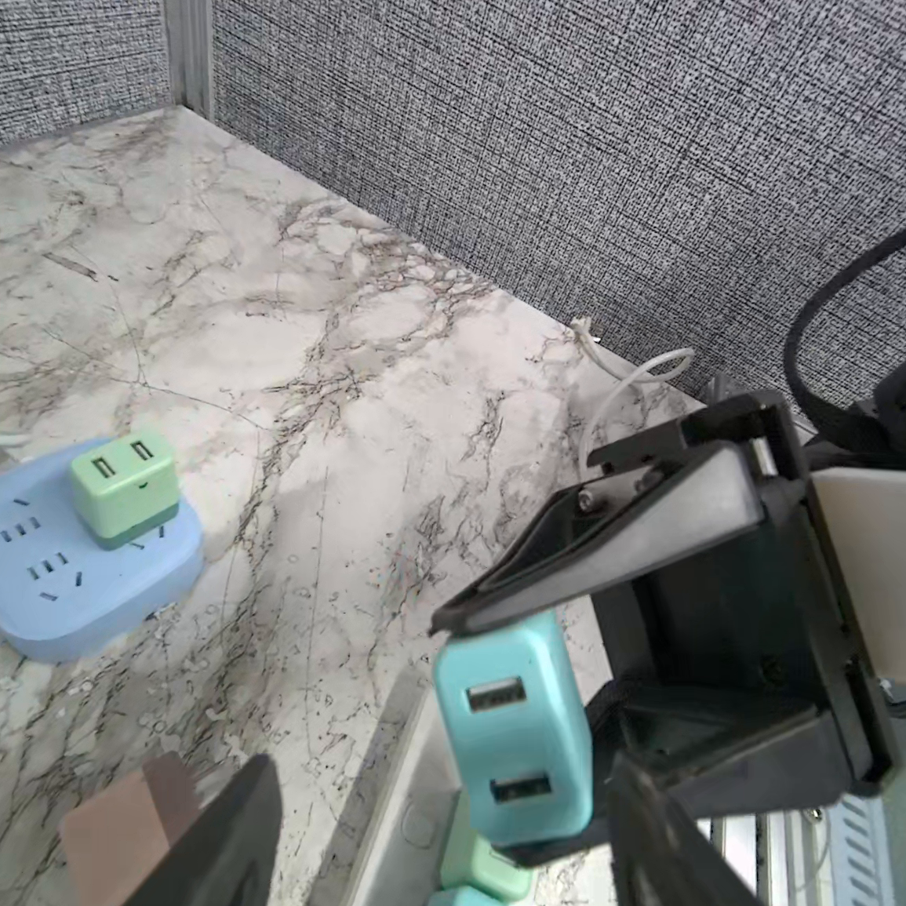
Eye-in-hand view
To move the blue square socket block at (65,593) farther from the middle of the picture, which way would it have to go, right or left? Left
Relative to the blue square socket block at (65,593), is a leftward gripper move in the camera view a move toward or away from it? Toward
